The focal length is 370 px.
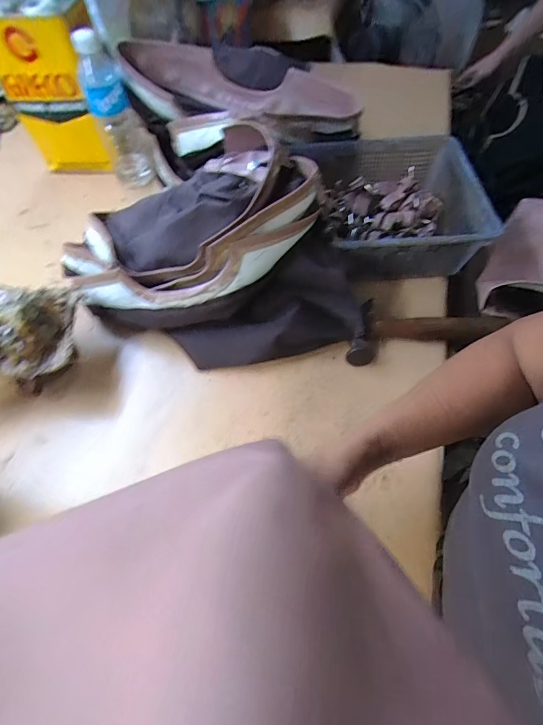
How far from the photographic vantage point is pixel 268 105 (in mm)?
625

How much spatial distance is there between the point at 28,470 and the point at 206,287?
0.943 feet

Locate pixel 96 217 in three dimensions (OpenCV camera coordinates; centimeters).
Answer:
(-25.9, -21.4, 55.2)

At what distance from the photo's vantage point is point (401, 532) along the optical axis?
14.16 inches

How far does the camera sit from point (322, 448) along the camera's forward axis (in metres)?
0.416

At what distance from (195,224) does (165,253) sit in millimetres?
58

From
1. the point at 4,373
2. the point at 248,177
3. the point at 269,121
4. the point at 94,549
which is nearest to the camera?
the point at 94,549

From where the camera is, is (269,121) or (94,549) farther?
(269,121)

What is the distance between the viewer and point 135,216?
0.512 meters

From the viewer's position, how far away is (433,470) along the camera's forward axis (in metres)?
0.372

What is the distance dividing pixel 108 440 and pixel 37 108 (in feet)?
1.872

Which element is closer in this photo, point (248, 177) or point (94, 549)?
point (94, 549)

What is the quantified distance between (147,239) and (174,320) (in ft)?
0.387

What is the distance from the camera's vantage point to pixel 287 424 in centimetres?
43.6

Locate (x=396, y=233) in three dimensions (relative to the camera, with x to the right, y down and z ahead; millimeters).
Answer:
(179, -185, 536)

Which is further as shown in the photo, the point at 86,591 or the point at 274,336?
the point at 274,336

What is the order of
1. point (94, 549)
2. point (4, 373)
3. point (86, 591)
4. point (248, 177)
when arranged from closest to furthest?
point (86, 591) < point (94, 549) < point (4, 373) < point (248, 177)

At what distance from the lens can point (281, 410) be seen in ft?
1.454

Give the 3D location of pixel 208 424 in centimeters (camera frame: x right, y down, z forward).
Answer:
(-7.4, 7.3, 43.8)

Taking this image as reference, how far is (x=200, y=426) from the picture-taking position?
43.9 centimetres

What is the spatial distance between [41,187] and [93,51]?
27.0 cm

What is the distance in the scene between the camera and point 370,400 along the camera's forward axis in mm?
438

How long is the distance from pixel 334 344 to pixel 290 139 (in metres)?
0.333
